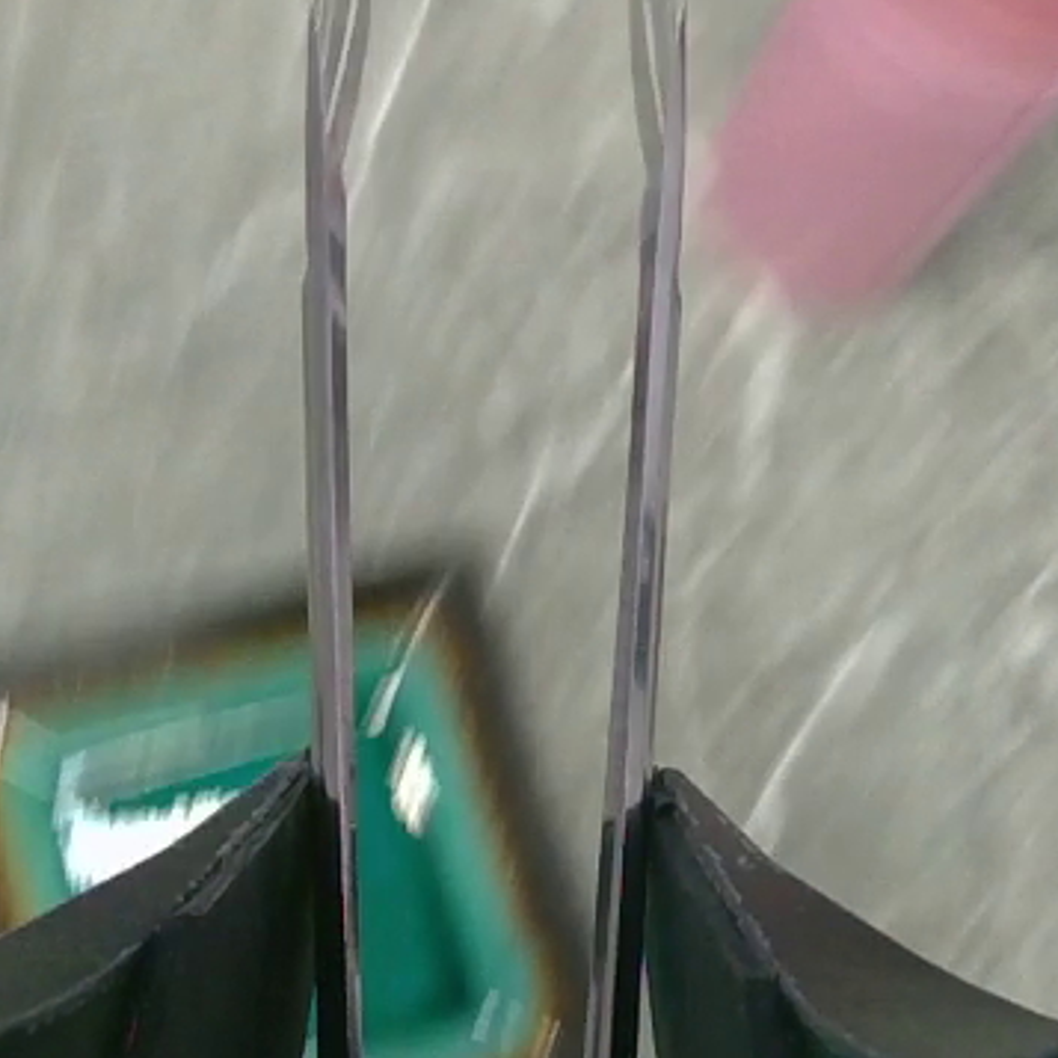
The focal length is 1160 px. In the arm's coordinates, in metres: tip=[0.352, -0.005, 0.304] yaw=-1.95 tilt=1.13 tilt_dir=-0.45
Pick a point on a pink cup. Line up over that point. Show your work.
Pink cup: at (923, 51)
Spot straight below the gripper: (414, 887)
Gap right in the picture ≈ 0.142 m
Gap up in the picture ≈ 0.247 m
Picture right, in the arm's axes = (cos(yaw), sin(yaw)) = (cos(-1.95), sin(-1.95)) = (-0.370, -0.929)
Picture up, in the arm's axes = (-sin(yaw), cos(yaw)) = (0.929, -0.370)
Move = gap right · picture right + gap up · picture up = 0.142 · (-0.370, -0.929) + 0.247 · (0.929, -0.370) = (0.177, -0.223) m
Goal = tip + move = (0.352, -0.005) + (0.177, -0.223) = (0.529, -0.228) m
Length of the move = √(0.177² + (-0.223)²) = 0.285 m
Lined up before moving (within 0.02 m)? 0.285 ≥ 0.02, so no
